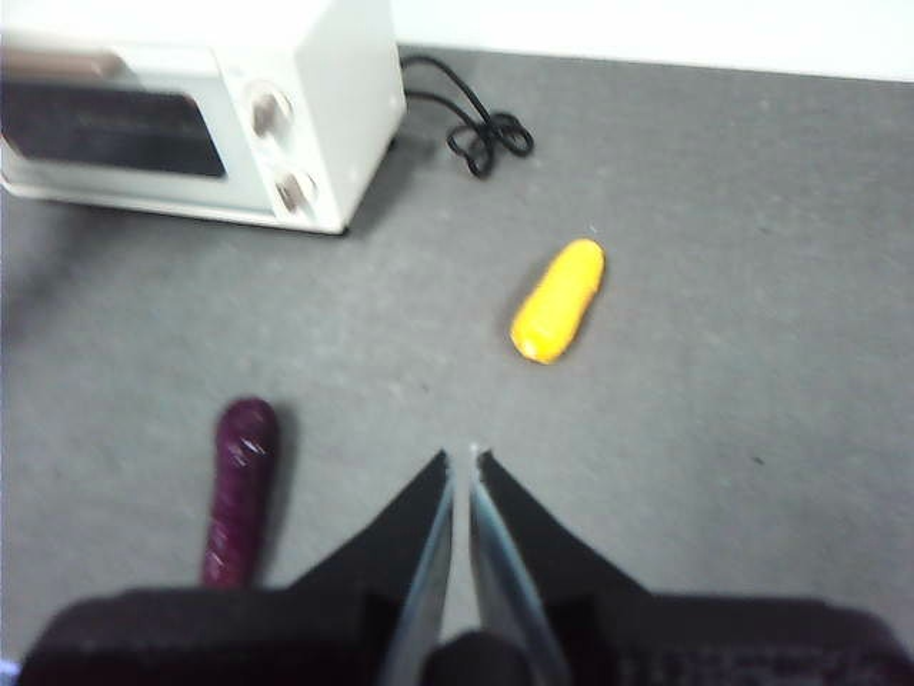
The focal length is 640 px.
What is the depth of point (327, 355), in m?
0.531
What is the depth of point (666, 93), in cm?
73.9
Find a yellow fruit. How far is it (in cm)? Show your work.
Location: (547, 320)
Endpoints: (537, 284), (582, 314)
Size in the image = sqrt((582 - 537)^2 + (314 - 284)^2) = 54 px
True size: about 4.3 cm
Distance = focal length * true size / size in the image = 640 * 4.3 / 54 = 51.0 cm
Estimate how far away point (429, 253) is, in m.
0.599
